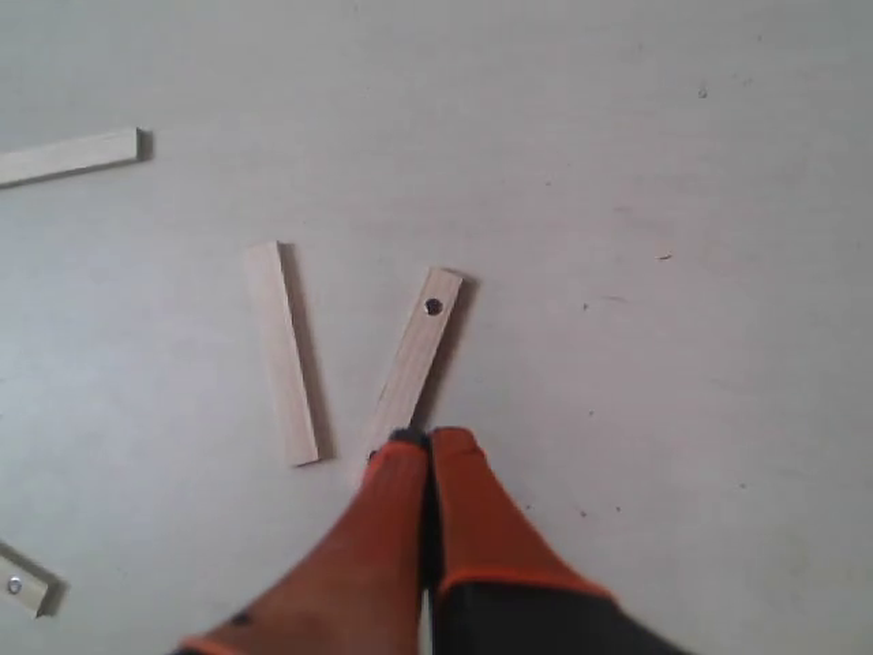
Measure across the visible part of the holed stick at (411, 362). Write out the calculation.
True size ≈ 1.8 cm
Opposite edges: (395, 356), (430, 369)
Size in the image = √((430 - 395)² + (369 - 356)²) = 37 px
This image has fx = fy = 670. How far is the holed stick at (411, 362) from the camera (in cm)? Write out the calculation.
Distance from the camera = focal length × true size / size in the image = 670 × 1.8 / 37 = 32.6 cm
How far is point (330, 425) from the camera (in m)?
0.319
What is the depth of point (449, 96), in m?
0.339
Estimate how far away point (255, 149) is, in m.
0.357
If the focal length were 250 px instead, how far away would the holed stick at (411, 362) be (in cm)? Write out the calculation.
Distance from the camera = focal length × true size / size in the image = 250 × 1.8 / 37 = 12.2 cm
